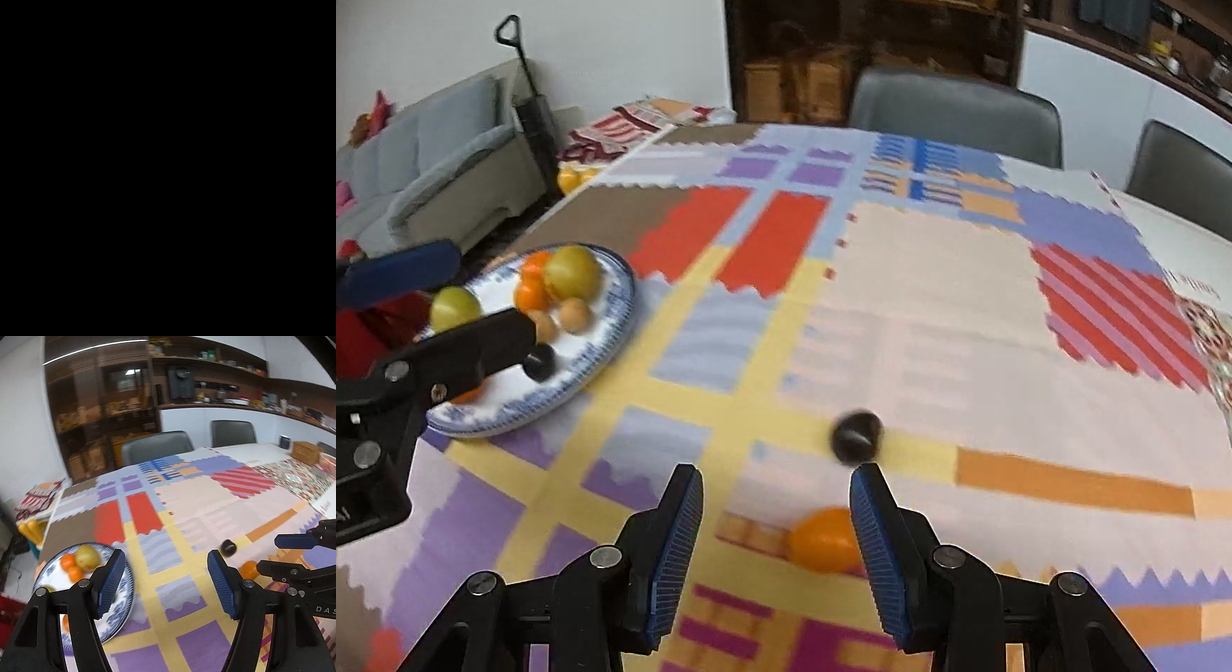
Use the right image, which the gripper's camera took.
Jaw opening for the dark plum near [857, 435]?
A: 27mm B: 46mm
A
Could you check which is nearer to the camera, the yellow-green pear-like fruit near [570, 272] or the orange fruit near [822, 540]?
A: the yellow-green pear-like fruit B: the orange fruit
B
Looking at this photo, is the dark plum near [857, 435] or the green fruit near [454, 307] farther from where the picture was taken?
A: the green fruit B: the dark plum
A
